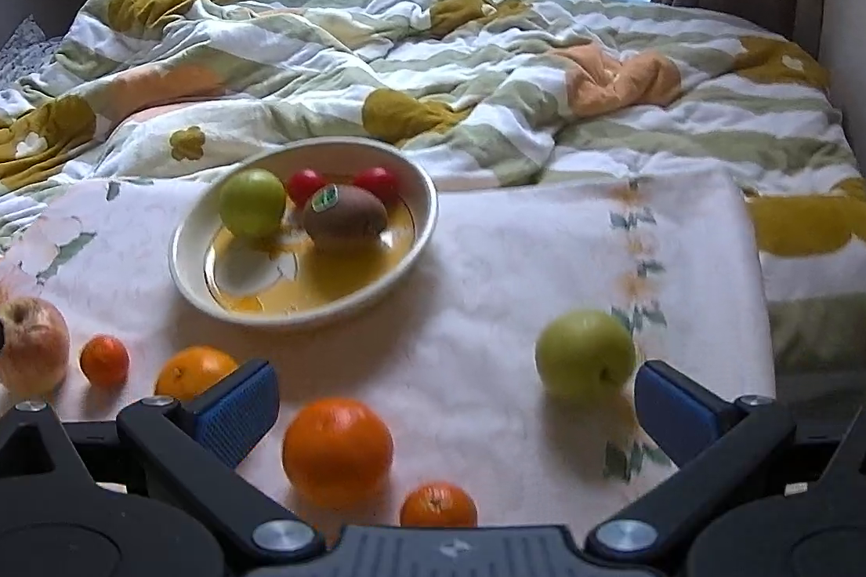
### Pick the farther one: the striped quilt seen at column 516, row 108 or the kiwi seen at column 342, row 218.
striped quilt

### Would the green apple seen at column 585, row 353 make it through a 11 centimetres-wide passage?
yes

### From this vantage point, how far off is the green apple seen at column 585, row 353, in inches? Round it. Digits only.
11

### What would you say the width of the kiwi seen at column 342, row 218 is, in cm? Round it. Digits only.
6

